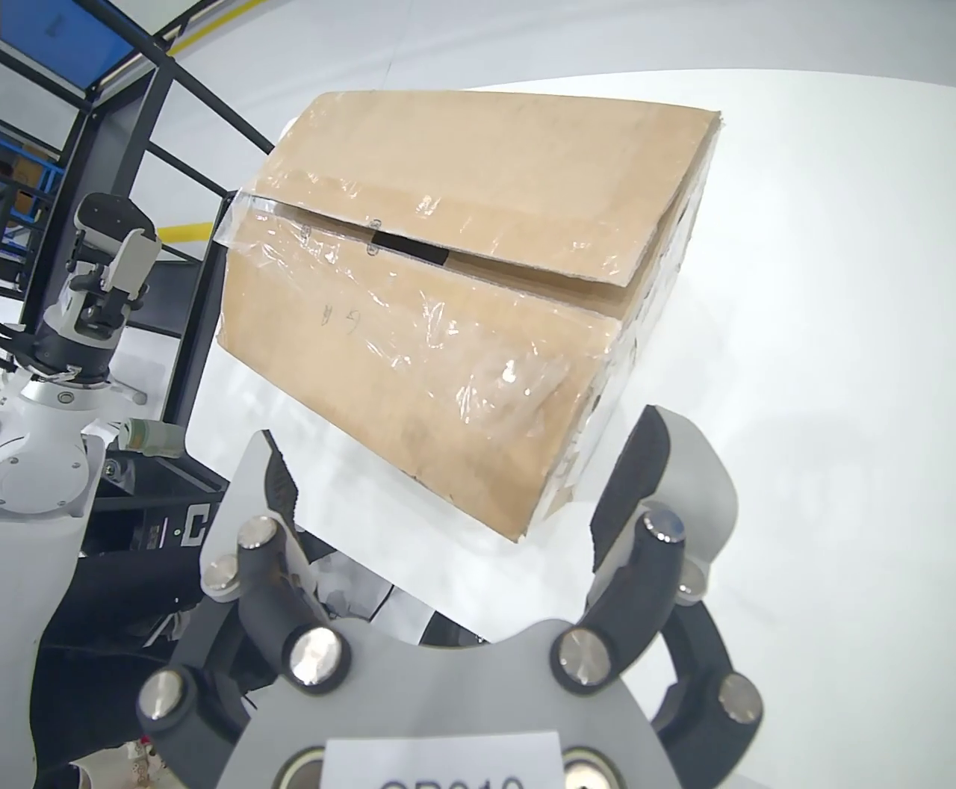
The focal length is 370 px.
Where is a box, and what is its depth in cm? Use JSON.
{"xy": [464, 297], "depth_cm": 20.6}
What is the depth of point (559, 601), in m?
0.322
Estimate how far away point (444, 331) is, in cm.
21.2
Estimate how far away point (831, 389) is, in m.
0.263
